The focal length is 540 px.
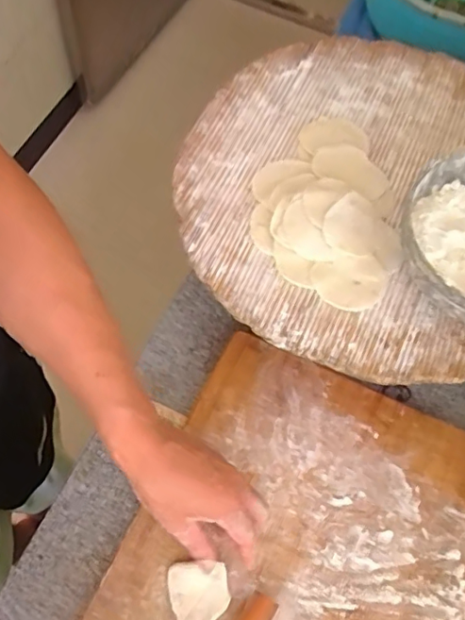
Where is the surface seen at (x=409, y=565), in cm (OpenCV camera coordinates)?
(17.0, 24.6, 49.9)

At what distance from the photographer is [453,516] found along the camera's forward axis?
0.524 m

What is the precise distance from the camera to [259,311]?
50.8cm

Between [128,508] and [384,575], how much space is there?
257mm

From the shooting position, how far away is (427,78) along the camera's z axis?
66.4 cm

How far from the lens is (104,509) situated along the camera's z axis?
525 mm

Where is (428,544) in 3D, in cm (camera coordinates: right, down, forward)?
(19.1, 22.8, 50.9)

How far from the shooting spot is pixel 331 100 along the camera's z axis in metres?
0.649

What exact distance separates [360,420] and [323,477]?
74mm

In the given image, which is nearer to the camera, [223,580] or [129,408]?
[129,408]

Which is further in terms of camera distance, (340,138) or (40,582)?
(340,138)

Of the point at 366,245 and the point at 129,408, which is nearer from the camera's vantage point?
the point at 129,408

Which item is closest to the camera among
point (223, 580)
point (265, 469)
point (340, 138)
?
point (223, 580)

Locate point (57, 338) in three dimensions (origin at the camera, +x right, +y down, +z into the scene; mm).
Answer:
(-134, 23, 408)

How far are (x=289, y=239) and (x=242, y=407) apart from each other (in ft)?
0.582

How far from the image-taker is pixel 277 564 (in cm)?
49.2

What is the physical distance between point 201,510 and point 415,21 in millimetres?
696

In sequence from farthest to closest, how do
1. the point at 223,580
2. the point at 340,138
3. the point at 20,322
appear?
the point at 340,138 → the point at 223,580 → the point at 20,322

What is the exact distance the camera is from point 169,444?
1.412 feet

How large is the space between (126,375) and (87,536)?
203 mm

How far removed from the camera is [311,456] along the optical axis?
543 mm

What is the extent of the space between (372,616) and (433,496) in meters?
0.133

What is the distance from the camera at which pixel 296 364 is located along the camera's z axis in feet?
1.939
